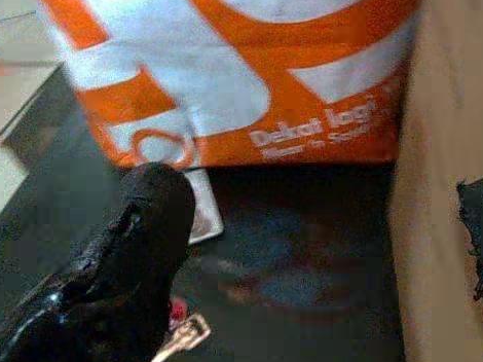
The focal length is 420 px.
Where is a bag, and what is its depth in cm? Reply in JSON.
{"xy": [249, 46], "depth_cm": 24.8}
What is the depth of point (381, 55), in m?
0.24
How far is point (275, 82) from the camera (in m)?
0.26
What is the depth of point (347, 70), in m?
0.25
